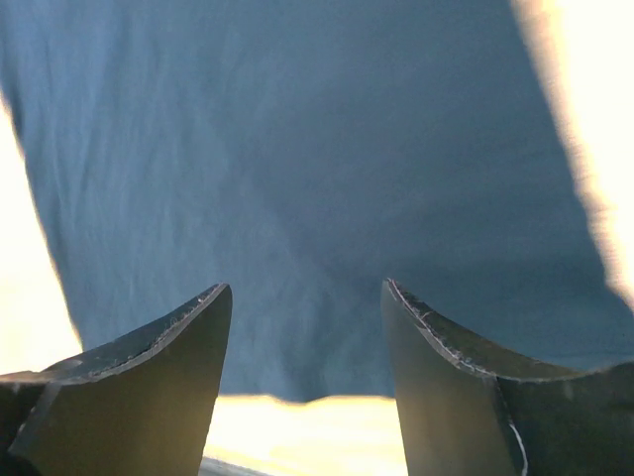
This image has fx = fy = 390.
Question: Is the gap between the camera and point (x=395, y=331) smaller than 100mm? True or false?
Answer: false

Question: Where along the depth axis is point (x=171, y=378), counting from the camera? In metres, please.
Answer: approximately 0.090m

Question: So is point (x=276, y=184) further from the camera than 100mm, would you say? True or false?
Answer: true

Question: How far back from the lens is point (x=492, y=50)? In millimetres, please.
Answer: approximately 184mm

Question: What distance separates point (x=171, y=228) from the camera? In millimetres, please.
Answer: approximately 337mm

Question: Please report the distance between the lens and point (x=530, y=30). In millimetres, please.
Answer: approximately 174mm

